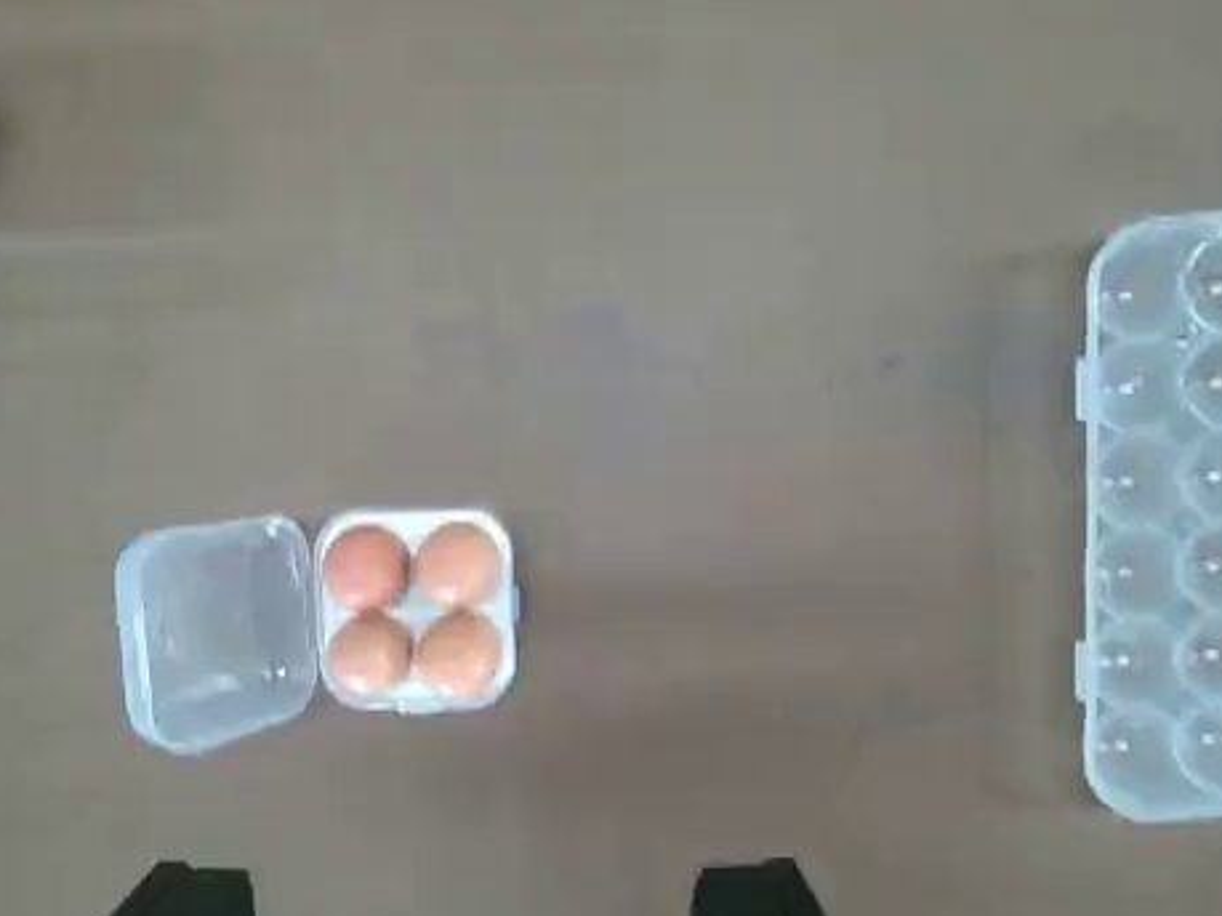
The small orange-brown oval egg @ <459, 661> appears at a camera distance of 51 centimetres.
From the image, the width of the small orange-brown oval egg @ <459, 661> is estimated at 4 centimetres.
